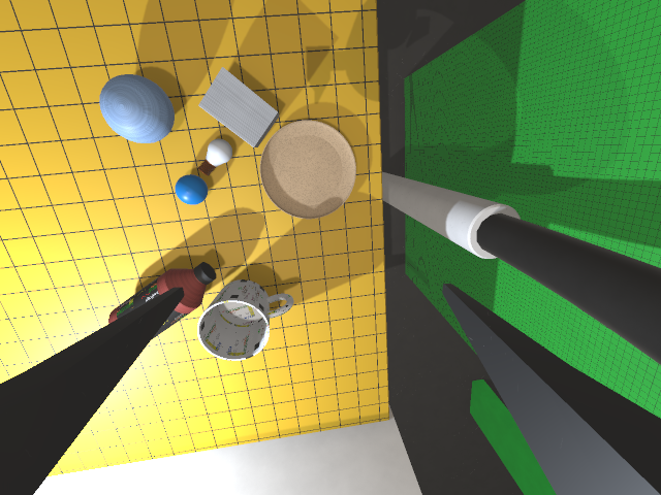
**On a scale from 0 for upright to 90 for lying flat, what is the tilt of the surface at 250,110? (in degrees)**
90°

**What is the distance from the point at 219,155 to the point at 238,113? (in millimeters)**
57 mm

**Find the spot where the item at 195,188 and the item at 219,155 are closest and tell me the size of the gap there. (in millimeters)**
8 mm

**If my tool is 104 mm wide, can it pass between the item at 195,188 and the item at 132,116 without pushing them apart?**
No

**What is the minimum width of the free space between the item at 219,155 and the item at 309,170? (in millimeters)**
37 mm

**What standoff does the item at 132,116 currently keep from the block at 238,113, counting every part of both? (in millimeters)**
32 mm

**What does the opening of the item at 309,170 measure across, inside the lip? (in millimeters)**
132 mm

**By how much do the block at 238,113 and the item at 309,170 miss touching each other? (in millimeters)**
7 mm

